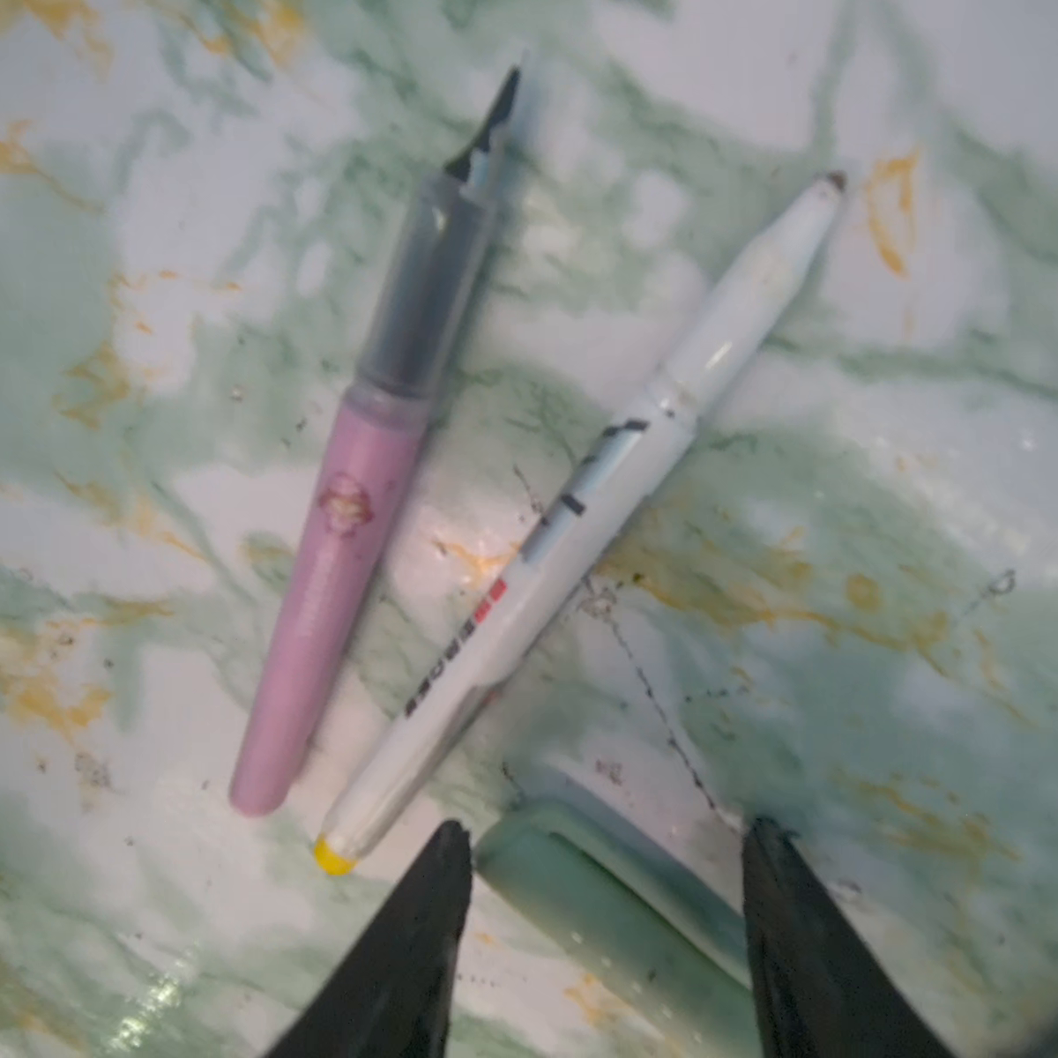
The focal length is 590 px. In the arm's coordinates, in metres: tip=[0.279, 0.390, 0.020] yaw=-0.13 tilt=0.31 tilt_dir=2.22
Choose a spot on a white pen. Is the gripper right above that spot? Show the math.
White pen: pixel (565, 540)
Spot straight below the gripper: (607, 824)
Error right in the image ≈ -0.004 m
Error up in the image ≈ 0.050 m
Image right, in the arm's axes = (cos(yaw), sin(yaw)) = (cos(-0.13), sin(-0.13)) = (0.992, -0.130)
Image up, in the arm's axes = (-sin(yaw), cos(yaw)) = (0.130, 0.992)
Move = error right × image right + error up × image up = -0.004 × (0.992, -0.130) + 0.050 × (0.130, 0.992) = (0.003, 0.050) m
Target = tip + move = (0.279, 0.390) + (0.003, 0.050) = (0.282, 0.440) m
Length of the move = √(0.003² + 0.050²) = 0.050 m
Lined up (within 0.02 m)? 0.050 ≥ 0.02, so no
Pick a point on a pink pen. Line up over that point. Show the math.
Pink pen: pixel (345, 540)
Spot straight below the gripper: (607, 824)
Error right in the image ≈ -0.038 m
Error up in the image ≈ 0.047 m
Image right, in the arm's axes = (cos(yaw), sin(yaw)) = (cos(-0.13), sin(-0.13)) = (0.992, -0.130)
Image up, in the arm's axes = (-sin(yaw), cos(yaw)) = (0.130, 0.992)
Move = error right × image right + error up × image up = -0.038 × (0.992, -0.130) + 0.047 × (0.130, 0.992) = (-0.032, 0.052) m
Target = tip + move = (0.279, 0.390) + (-0.032, 0.052) = (0.247, 0.442) m
Length of the move = √((-0.032)² + 0.052²) = 0.061 m
Already lined up (within 0.02 m)? 0.061 ≥ 0.02, so no
